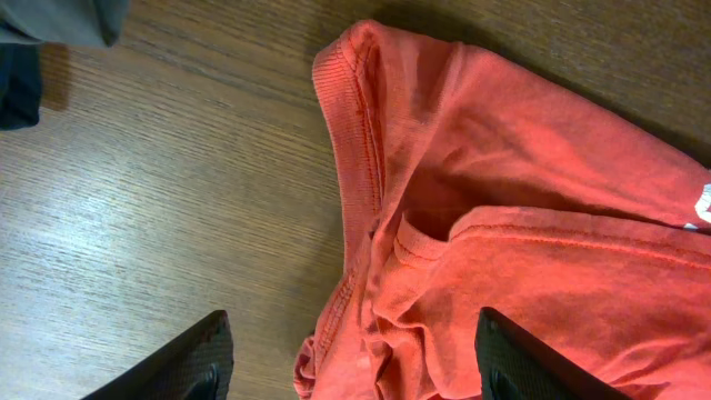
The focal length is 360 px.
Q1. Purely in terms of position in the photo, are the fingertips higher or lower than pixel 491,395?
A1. higher

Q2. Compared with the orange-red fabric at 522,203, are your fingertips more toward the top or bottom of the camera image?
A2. bottom

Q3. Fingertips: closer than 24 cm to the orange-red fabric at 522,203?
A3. yep

